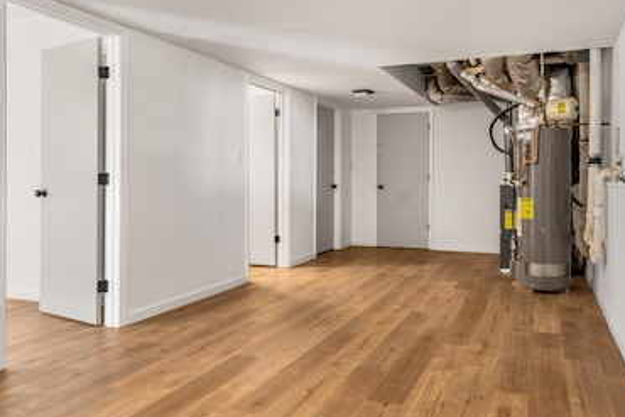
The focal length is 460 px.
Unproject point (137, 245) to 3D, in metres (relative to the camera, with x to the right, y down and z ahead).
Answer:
(-1.25, 0.25, 3.64)

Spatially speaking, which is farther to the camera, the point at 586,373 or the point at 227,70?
the point at 227,70

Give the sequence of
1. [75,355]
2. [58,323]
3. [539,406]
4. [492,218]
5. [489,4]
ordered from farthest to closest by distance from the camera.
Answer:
[492,218], [58,323], [75,355], [489,4], [539,406]

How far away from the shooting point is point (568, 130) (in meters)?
3.85

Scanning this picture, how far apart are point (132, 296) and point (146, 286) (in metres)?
0.13

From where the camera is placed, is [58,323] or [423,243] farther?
[423,243]

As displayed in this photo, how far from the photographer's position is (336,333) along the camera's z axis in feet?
10.5

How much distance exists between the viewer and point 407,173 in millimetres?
6660

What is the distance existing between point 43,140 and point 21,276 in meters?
1.37

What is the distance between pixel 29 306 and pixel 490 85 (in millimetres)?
4547

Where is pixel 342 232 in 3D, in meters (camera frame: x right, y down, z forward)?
(0.50, 0.33, 6.98)

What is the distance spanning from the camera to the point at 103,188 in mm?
3533

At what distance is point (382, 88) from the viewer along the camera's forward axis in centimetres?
530

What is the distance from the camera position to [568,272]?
12.9ft

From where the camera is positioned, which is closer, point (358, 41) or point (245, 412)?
point (245, 412)

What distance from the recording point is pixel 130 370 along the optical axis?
9.13 ft

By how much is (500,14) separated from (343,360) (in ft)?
7.76

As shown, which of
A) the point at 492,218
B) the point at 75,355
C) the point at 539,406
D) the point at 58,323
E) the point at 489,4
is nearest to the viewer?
the point at 539,406

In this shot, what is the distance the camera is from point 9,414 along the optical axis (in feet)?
7.76

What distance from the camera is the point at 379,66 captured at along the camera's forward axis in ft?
13.8

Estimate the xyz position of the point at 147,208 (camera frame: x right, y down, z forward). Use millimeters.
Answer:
(-1211, -23, 3711)

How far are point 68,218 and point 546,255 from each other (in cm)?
393

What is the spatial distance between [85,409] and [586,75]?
4.46m
